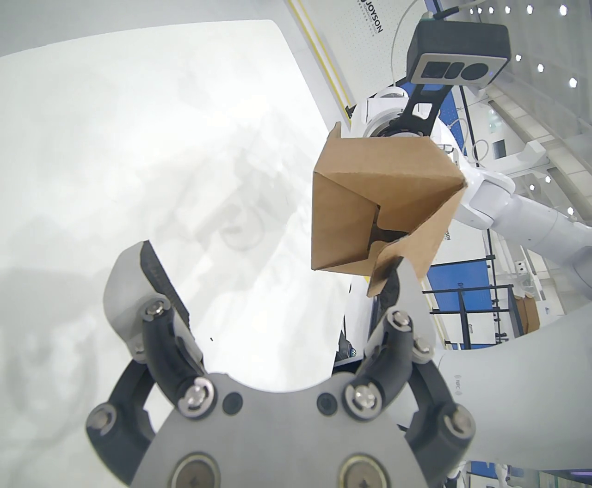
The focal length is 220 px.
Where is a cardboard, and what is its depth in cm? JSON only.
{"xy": [373, 187], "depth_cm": 12.4}
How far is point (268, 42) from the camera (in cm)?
44.8
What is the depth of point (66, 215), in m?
0.165
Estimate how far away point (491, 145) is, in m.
4.178
